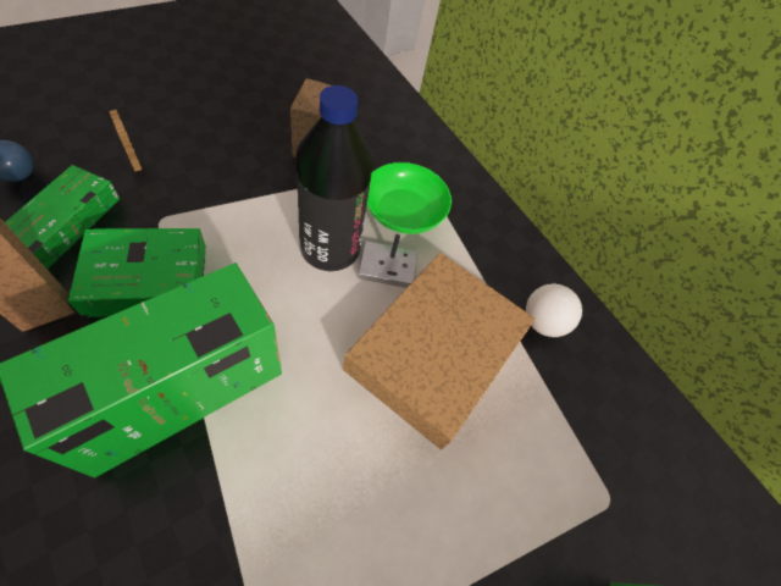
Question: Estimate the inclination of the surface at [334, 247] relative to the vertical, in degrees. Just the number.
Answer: 0

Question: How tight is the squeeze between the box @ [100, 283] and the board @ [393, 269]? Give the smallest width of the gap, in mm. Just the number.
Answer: 163

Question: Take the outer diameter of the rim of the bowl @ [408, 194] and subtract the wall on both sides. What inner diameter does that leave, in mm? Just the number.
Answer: 102

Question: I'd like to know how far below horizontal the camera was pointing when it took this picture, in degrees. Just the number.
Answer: 59

